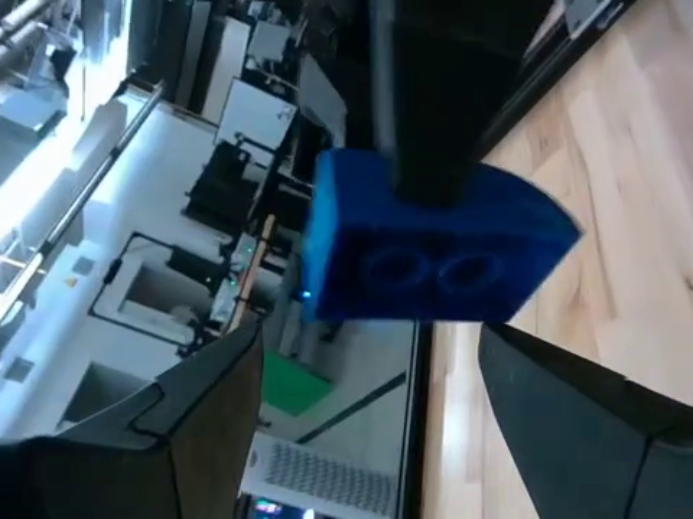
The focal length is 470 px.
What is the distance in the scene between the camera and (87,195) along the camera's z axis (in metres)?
4.166

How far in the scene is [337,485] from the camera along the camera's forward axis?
1375 millimetres

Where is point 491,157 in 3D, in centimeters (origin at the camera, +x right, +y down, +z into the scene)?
(19.2, -13.5, 62.9)

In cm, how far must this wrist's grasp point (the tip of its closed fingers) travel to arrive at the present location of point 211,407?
4.7

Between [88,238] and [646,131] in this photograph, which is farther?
[88,238]

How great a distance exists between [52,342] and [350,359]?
2611 mm

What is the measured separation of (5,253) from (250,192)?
6.909ft

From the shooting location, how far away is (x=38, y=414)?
3.690 meters

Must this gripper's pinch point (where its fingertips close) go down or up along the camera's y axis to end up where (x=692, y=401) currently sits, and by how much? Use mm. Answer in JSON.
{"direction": "down", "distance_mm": 61}

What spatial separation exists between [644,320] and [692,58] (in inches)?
8.50

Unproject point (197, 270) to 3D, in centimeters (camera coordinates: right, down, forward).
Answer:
(-136.7, 10.0, 421.4)

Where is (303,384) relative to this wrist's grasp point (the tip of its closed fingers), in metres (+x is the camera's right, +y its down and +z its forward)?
(-0.328, 0.914, 3.369)

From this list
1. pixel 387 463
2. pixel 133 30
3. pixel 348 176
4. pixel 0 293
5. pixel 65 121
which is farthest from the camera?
pixel 133 30

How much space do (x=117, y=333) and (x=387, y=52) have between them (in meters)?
4.509

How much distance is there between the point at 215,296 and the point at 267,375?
92.1cm

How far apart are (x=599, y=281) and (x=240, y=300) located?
3441mm

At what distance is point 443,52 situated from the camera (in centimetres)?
9.2

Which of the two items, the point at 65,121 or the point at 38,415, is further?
the point at 65,121

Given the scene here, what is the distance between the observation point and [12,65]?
3.713m

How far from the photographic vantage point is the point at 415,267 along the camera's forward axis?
88 millimetres

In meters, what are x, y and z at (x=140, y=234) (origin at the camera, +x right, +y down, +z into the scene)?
(-1.907, -0.232, 4.245)

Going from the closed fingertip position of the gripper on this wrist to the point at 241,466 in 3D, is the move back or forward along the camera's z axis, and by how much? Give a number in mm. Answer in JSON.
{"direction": "back", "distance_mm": 22}

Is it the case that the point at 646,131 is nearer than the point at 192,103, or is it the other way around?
the point at 646,131

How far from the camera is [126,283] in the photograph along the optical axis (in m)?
4.076

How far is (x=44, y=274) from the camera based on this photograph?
3970 mm

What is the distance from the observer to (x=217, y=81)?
4.681 m

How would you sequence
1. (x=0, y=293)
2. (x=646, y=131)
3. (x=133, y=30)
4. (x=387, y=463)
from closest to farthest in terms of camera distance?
(x=646, y=131)
(x=387, y=463)
(x=0, y=293)
(x=133, y=30)
